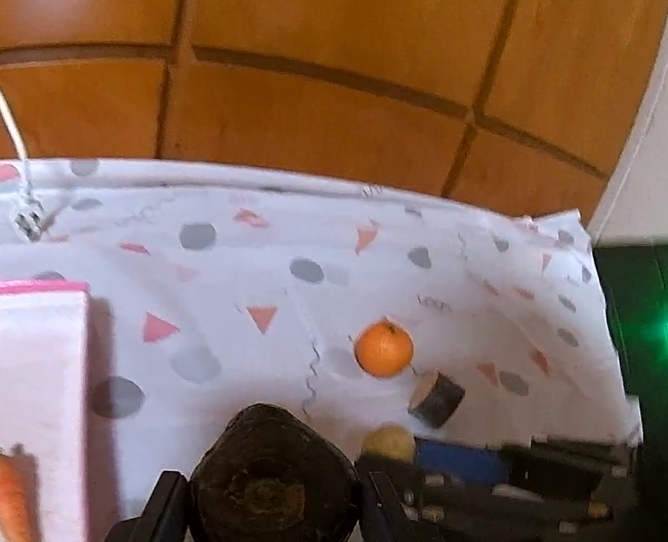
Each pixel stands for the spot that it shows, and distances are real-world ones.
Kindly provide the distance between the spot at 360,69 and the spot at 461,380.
Approx. 369 mm
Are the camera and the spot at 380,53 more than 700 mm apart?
Nope
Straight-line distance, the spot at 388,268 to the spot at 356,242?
Approx. 42 mm
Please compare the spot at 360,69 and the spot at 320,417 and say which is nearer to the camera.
The spot at 320,417
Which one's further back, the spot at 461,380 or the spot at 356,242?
The spot at 356,242
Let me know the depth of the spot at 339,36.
Approx. 468 mm
